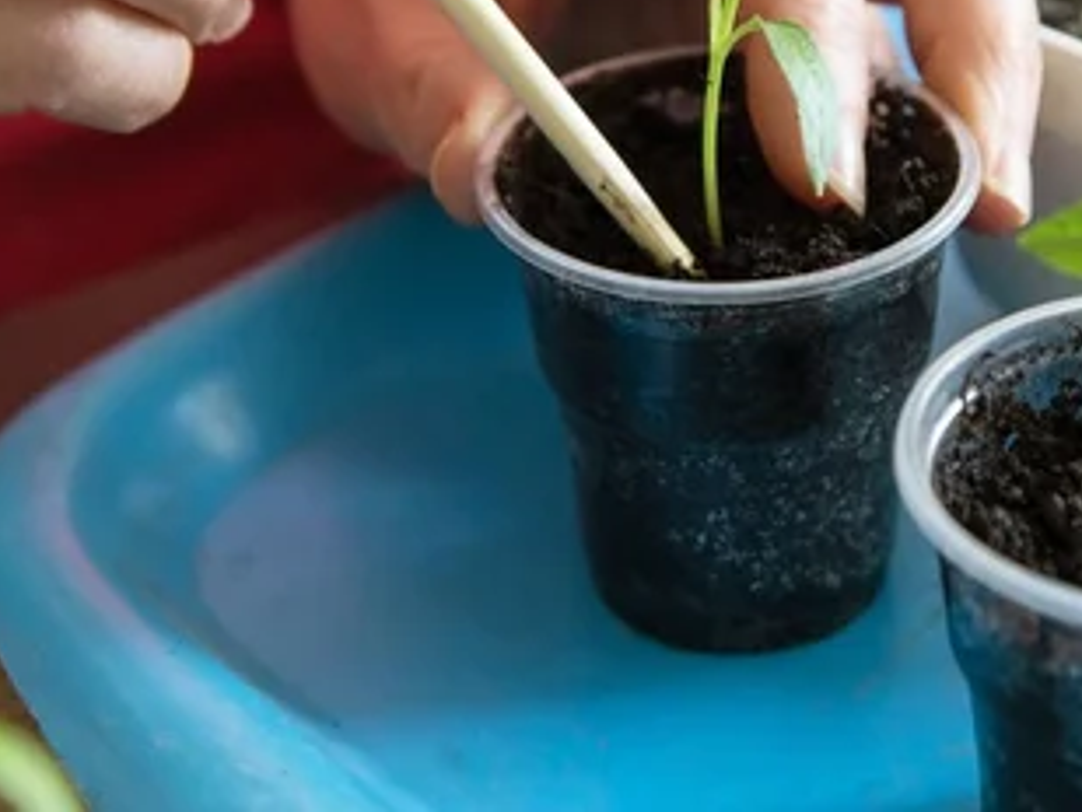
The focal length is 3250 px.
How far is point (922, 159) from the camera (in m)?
0.474
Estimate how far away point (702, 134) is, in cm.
48.3
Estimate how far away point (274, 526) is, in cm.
49.8
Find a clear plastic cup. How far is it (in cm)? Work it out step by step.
Position in the image: (737, 421)
Edges: (695, 50), (751, 645)
Size in pixels = √((751 - 695)² + (645 - 50)²) = 598 px
Physical size ≈ 8.4 cm
Depth = focal length × physical size / size in pixels = 3250 × 8.4 / 598 = 45.7 cm
